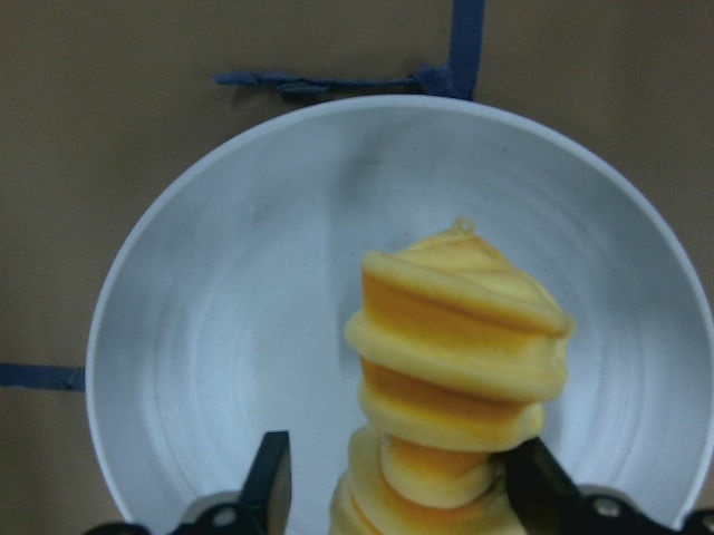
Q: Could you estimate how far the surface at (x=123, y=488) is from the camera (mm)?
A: 176 millimeters.
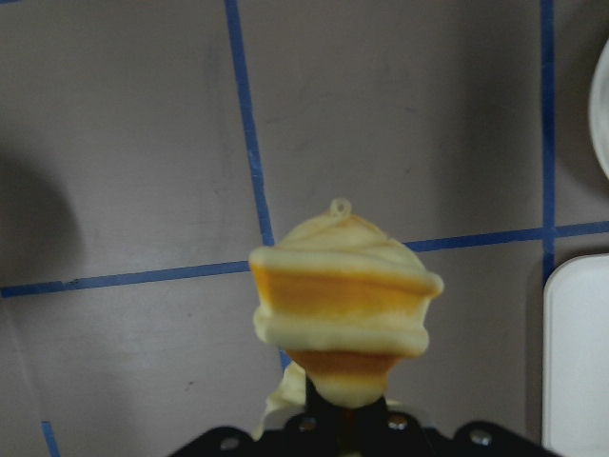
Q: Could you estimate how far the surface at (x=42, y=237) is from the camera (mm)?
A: 388 millimeters.
